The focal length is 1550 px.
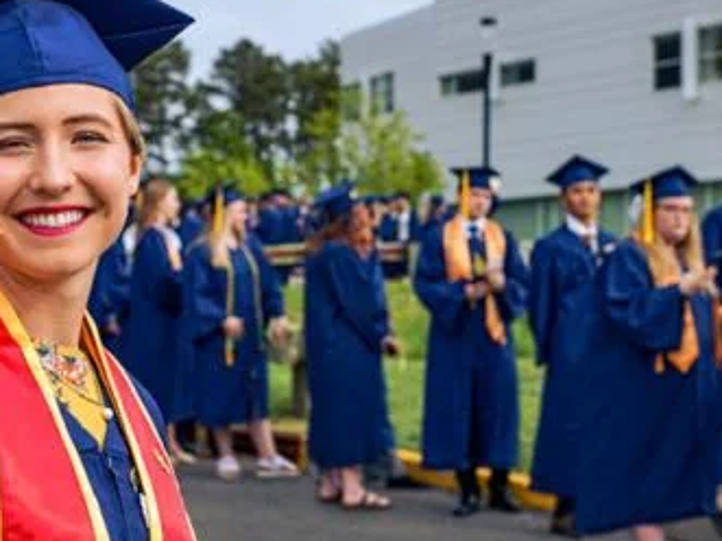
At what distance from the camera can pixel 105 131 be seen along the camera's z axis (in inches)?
85.0

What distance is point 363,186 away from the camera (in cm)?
4104

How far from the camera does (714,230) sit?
28.6ft

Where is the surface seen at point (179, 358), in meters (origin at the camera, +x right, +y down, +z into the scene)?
(-1.29, 0.63, 10.93)

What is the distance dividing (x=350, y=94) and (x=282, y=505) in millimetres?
36640

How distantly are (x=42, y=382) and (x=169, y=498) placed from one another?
0.29m

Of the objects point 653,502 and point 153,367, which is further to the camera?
point 153,367

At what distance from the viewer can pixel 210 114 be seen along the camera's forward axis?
7056 cm

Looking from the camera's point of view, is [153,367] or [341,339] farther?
[153,367]

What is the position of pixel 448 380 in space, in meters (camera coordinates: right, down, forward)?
(0.51, 0.65, 9.18)

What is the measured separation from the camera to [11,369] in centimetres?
206

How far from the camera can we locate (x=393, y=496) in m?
9.59

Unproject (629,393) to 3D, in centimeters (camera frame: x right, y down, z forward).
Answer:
(120, 55, 704)

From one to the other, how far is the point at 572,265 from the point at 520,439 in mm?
1882

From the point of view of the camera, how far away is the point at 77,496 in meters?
2.03

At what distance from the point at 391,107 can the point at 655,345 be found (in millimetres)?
40515

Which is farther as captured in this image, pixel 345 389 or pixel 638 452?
pixel 345 389

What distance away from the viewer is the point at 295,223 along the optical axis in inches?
1080

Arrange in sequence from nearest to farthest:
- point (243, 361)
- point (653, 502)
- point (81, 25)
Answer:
1. point (81, 25)
2. point (653, 502)
3. point (243, 361)

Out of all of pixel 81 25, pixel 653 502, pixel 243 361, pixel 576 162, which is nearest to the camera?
pixel 81 25

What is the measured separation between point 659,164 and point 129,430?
35.3m

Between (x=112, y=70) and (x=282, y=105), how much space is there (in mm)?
70404

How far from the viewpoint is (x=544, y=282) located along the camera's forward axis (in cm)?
867
